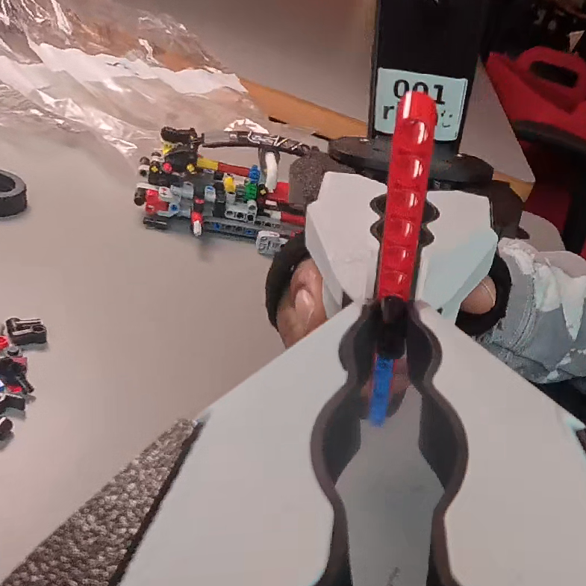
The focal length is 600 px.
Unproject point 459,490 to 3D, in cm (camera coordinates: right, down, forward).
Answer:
(2.3, 2.8, 7.8)

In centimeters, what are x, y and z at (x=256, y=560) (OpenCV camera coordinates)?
(-0.4, 3.3, 7.2)

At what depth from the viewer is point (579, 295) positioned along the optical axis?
1.183 ft

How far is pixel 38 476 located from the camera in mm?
278

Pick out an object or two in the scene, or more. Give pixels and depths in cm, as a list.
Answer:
- red strip (405, 195): 13.1 cm

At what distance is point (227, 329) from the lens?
0.40 metres

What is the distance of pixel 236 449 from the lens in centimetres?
9.1

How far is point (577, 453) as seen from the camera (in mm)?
82

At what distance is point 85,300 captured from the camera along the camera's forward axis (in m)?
0.39

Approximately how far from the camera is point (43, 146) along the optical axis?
0.54 metres

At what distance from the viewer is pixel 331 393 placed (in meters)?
0.10

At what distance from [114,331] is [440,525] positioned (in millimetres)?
321
